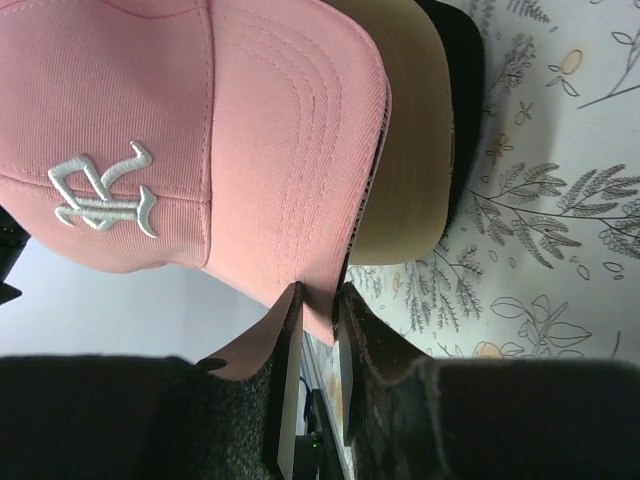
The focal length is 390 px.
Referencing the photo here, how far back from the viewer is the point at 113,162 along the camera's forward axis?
0.539ft

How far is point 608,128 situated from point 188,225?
16.0 cm

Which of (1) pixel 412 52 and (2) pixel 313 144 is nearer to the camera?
(2) pixel 313 144

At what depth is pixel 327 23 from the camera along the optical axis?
0.139 m

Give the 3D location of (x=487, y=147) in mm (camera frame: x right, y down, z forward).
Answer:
(76, -45, 180)

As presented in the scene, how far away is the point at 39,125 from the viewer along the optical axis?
0.160 m

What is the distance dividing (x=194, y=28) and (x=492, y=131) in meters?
0.136

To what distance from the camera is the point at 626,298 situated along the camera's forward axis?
0.349ft

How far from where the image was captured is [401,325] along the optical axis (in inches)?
10.21

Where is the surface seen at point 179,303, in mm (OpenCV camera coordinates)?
(-243, 99, 657)

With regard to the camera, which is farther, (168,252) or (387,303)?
(387,303)

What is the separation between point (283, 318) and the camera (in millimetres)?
105

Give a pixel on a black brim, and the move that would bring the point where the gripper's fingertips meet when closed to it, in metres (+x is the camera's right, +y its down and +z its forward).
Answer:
[465,90], offset (0.070, -0.094, 0.041)

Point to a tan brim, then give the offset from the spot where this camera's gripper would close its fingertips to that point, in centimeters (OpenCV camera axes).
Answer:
(410, 150), offset (3.8, -5.9, 2.0)

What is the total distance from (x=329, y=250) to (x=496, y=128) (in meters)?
0.098

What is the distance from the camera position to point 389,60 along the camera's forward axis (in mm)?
166

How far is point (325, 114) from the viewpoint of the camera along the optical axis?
0.456 ft

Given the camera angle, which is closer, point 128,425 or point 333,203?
point 128,425

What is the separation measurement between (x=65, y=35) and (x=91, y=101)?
2.5cm
